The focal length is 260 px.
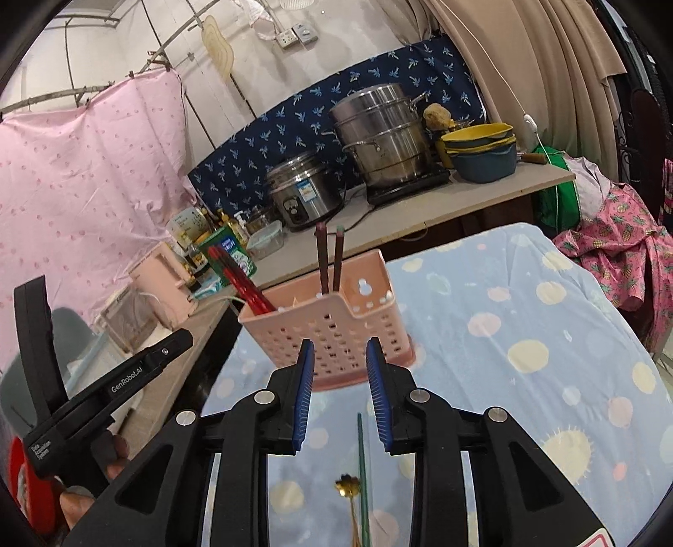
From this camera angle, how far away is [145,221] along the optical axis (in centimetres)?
87.4

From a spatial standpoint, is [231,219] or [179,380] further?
[231,219]

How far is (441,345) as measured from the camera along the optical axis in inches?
12.68

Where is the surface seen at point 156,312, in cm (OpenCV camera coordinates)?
(-57.0, 9.2, 67.1)

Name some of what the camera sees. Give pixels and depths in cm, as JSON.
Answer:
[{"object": "green chopstick", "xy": [362, 463], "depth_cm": 23.4}, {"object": "blue dotted cloth", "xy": [526, 320], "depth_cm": 27.9}, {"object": "pink perforated utensil caddy", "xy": [332, 333], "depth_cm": 29.2}, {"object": "gold flower-ended utensil", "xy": [348, 488], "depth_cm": 21.0}]

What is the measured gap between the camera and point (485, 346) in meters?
0.284

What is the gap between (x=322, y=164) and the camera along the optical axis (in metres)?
0.898

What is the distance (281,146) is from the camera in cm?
104.2

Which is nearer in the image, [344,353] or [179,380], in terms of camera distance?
[344,353]

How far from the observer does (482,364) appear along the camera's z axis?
10.53 inches

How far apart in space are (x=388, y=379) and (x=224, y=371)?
0.482 m

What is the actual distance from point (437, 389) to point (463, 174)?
2.149 ft

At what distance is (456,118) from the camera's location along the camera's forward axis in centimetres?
81.2

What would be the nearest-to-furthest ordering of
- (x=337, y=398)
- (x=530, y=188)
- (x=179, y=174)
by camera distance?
(x=337, y=398)
(x=530, y=188)
(x=179, y=174)

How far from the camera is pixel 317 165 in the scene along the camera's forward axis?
2.923 ft

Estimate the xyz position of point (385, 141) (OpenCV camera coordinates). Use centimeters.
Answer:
(13.9, -41.3, 67.6)

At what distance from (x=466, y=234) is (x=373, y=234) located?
30.2cm

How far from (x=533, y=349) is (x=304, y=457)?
307 mm
